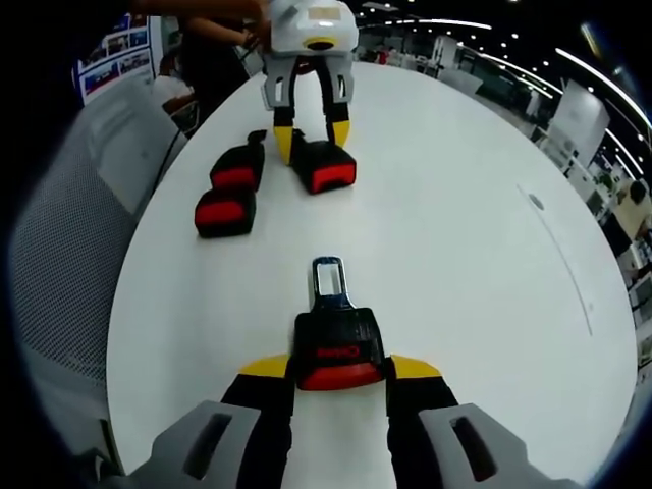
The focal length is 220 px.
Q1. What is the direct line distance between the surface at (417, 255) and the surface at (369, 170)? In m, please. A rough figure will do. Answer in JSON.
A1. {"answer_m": 0.12}

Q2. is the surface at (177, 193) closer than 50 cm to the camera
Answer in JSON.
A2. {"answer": true}

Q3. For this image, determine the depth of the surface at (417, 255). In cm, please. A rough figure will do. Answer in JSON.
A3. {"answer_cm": 18}

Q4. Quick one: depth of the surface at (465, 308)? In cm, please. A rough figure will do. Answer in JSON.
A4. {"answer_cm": 15}

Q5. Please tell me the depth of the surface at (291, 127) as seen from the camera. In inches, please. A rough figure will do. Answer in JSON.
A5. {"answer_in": 8}

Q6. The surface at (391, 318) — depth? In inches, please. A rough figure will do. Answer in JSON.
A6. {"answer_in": 6}

